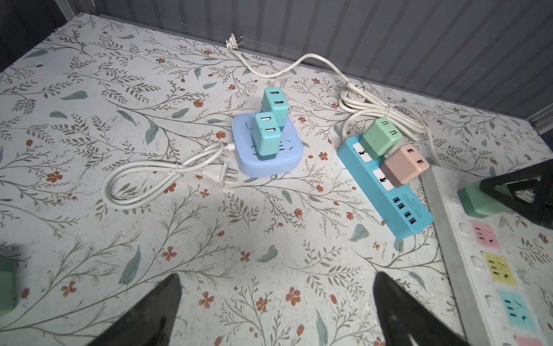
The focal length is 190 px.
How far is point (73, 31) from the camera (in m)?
0.36
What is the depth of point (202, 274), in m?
0.21
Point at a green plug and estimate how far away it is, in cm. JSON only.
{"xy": [383, 135], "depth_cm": 27.5}
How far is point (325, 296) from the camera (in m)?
0.23
